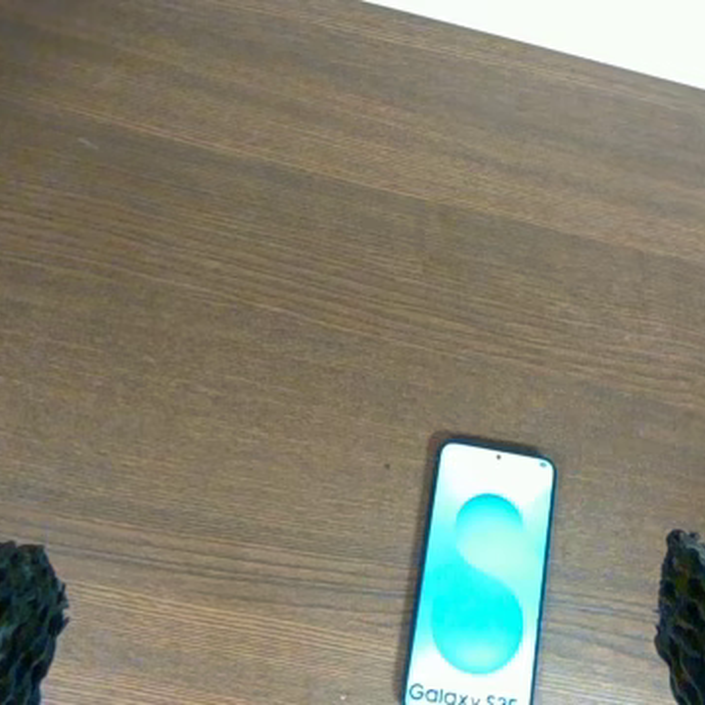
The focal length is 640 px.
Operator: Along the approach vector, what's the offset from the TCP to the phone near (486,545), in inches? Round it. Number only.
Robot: 9
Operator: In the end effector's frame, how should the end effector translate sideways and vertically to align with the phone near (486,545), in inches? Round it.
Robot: 3 right, 8 down
